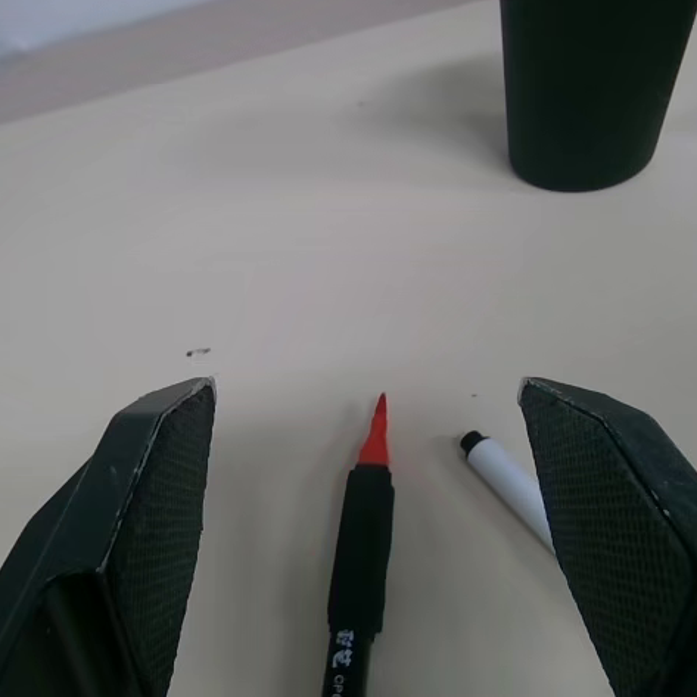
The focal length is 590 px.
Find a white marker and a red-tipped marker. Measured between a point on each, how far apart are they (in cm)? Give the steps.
White marker: at (507, 484), depth ≈ 15.6 cm
Red-tipped marker: at (360, 541), depth ≈ 15.0 cm
Gap across the image ≈ 4.2 cm
Depth gap = 15.6 - 15.0 = 0.6 cm
Total distance = √(gap across the image² + depth gap²) = √(4.2² + 0.6²) = 4.2 cm
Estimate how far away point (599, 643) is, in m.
0.077
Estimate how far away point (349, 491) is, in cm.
16.1
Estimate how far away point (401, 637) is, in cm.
13.9
